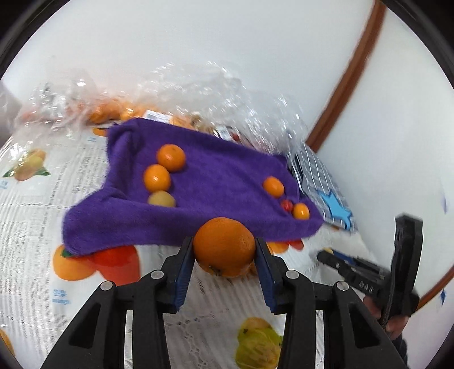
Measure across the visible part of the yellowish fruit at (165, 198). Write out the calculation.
True size ≈ 2.7 cm
Endpoints: (149, 196), (175, 200)
Size in the image = √((175 - 149)² + (200 - 196)²) = 26 px
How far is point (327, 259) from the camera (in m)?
0.20
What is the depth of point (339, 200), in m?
0.46
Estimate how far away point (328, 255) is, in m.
0.20
